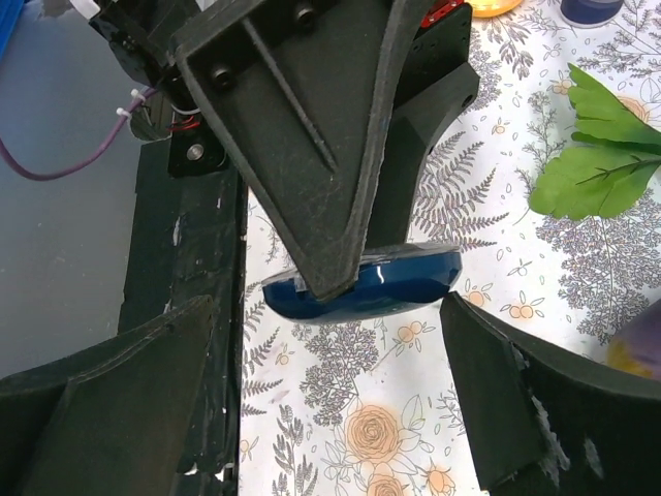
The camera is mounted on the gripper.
point (83,443) camera distance:
0.072 m
nearest to cam (point (405,145)|point (190,38)):
point (190,38)
point (309,454) distance from viewpoint:
0.306 m
camera depth of point (606,98):
0.305 m
camera range to point (640,235):
0.299 m
point (493,482) range from camera:
0.103 m
